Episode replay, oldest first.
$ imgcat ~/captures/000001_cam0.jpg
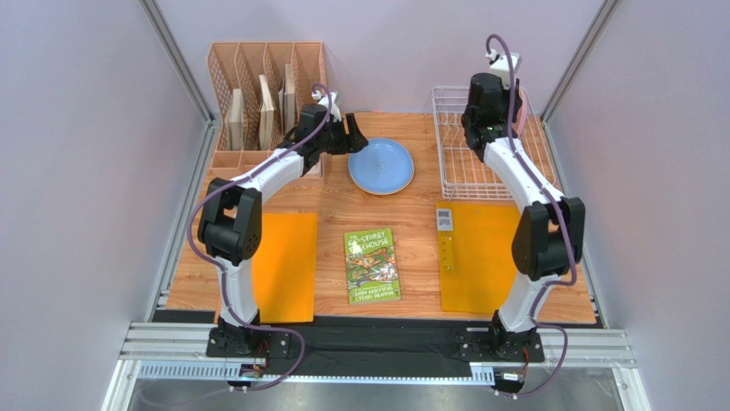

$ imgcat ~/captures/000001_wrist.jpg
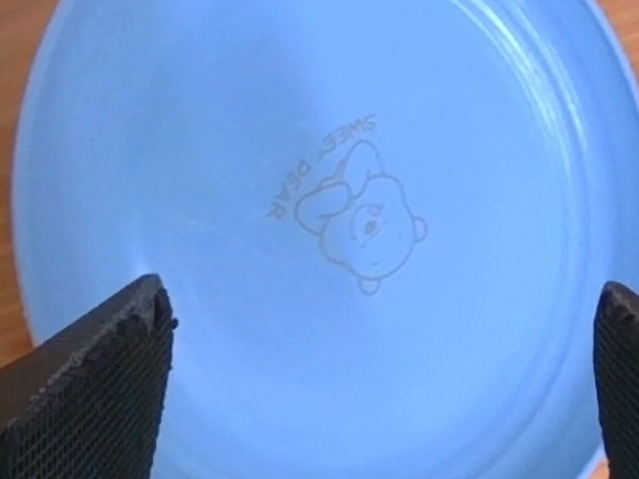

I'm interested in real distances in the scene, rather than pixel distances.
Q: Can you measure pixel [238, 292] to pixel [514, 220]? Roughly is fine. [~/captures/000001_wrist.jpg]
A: 9 centimeters
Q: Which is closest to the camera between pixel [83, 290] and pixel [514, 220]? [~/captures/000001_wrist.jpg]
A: pixel [83, 290]
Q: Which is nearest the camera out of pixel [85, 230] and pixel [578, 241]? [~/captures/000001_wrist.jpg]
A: pixel [85, 230]
